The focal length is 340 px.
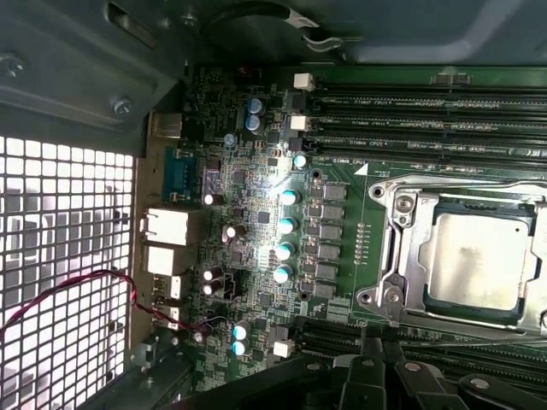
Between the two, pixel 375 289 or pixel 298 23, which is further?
pixel 375 289

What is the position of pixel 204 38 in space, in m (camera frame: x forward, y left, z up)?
(0.140, 0.028, 0.072)

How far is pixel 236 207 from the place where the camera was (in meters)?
0.19

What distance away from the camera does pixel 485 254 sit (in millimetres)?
153

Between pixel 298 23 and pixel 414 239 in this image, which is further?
pixel 414 239

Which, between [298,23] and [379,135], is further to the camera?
[379,135]

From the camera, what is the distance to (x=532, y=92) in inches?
5.91

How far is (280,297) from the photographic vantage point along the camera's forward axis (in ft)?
0.62

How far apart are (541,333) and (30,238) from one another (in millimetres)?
214

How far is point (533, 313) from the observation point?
15.1 cm

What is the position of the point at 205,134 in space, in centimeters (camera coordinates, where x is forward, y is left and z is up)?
(19.4, 3.8, 4.4)

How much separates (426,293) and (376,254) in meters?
0.03

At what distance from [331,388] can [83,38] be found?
12.7 centimetres

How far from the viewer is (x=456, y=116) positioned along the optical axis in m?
0.16

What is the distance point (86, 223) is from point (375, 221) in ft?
0.44

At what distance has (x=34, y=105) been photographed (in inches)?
4.16

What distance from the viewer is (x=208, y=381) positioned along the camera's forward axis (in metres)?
0.20

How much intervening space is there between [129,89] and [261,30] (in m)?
0.06

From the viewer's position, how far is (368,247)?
17.4 centimetres

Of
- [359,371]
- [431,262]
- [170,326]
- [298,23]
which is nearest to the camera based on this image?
[359,371]

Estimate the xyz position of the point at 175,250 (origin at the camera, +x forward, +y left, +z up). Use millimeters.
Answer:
(173, 49, -20)

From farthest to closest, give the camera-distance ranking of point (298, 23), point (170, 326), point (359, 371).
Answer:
point (170, 326)
point (298, 23)
point (359, 371)

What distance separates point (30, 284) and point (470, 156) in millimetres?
190
